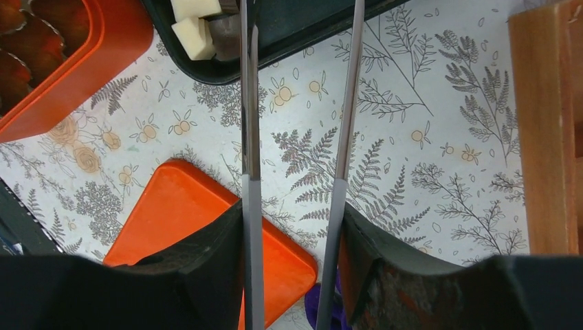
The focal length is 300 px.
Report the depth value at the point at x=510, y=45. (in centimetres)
approx. 19.8 cm
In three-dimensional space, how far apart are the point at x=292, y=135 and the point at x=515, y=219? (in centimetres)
approx. 19.3 cm
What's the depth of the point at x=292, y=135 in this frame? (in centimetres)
approx. 24.8 cm
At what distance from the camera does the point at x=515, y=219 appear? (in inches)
approx. 9.4 in
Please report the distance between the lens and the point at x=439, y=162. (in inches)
approx. 9.2 in
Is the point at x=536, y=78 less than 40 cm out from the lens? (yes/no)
yes
